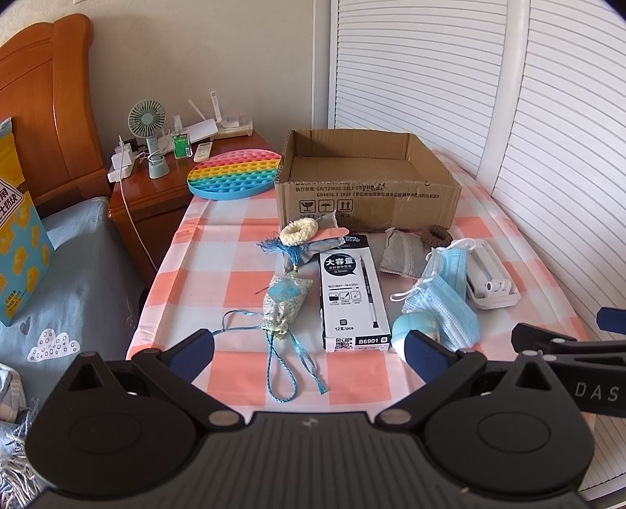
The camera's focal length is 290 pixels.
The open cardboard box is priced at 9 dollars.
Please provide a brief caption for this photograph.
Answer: Assorted items on a checkered tablecloth beside a bed
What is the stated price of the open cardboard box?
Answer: The stated price of the open cardboard box is 9 dollars.
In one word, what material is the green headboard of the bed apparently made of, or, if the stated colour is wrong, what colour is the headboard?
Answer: Brown
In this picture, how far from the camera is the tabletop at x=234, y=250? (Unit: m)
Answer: ~0.383 m
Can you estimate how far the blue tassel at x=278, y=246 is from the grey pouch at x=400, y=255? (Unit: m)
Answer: ~0.149 m
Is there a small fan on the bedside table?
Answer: Yes, there is.
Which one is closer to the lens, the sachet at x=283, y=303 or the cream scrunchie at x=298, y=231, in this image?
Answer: the sachet
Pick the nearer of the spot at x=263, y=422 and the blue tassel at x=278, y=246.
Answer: the spot at x=263, y=422
